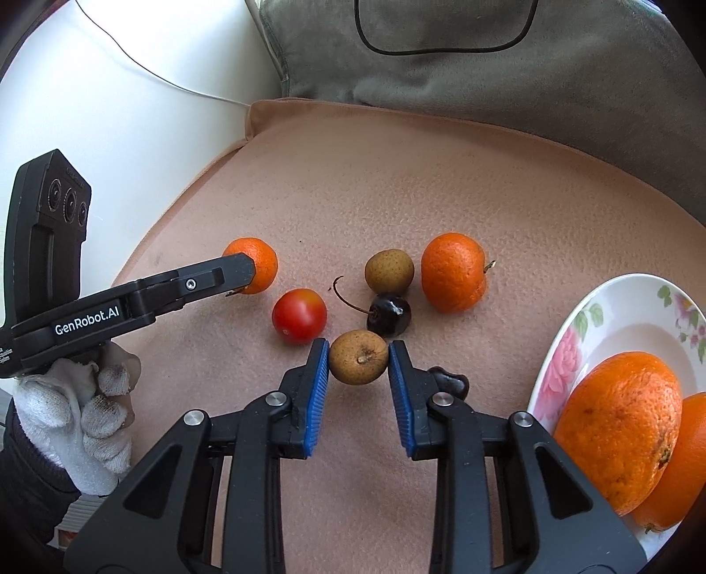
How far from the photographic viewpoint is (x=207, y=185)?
12.04 inches

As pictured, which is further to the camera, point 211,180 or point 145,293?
point 211,180

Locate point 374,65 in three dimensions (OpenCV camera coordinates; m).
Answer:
(0.022, -0.233, 0.230)

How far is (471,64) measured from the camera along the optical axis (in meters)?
0.16

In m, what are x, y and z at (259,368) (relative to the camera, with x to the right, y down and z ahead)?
(-0.058, 0.055, 0.154)

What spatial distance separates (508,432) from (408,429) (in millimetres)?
31

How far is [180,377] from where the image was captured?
16.2 cm

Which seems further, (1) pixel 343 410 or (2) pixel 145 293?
(1) pixel 343 410

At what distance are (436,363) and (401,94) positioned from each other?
25.6cm

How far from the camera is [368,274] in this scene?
152mm

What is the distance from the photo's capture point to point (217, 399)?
0.484ft

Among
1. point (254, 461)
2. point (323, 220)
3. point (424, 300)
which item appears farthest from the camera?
point (323, 220)

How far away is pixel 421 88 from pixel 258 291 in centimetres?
23.8

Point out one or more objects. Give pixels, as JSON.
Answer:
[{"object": "floral plate", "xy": [618, 326]}]

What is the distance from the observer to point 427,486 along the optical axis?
9.7cm

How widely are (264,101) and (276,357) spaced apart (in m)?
0.34

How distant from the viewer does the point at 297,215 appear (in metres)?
0.22

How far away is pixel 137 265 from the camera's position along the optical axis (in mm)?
264
